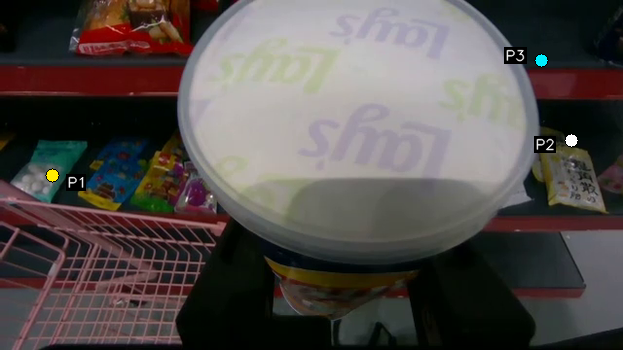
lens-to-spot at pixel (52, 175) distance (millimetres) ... 799
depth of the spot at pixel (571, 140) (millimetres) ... 896
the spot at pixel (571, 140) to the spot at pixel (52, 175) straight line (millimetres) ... 1416
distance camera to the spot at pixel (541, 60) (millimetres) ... 449
